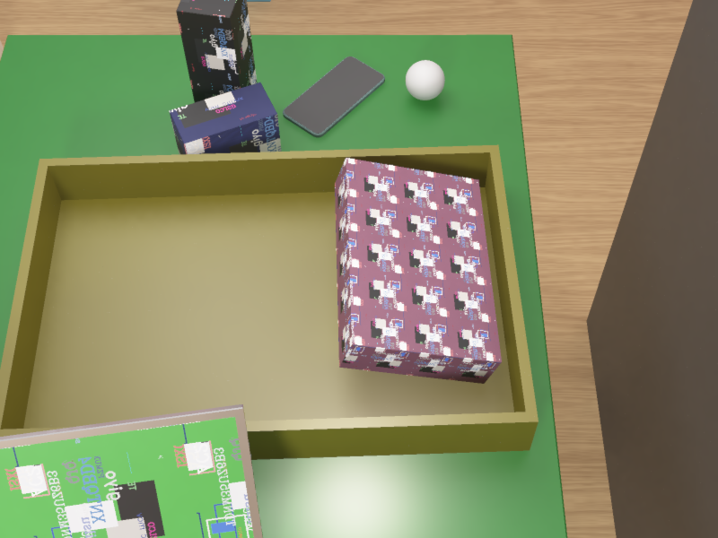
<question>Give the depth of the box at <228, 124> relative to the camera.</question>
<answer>about 4 ft</answer>
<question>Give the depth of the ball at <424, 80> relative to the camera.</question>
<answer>about 5 ft</answer>
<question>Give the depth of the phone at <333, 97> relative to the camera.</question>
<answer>about 5 ft</answer>
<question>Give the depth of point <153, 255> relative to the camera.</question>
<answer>about 4 ft</answer>
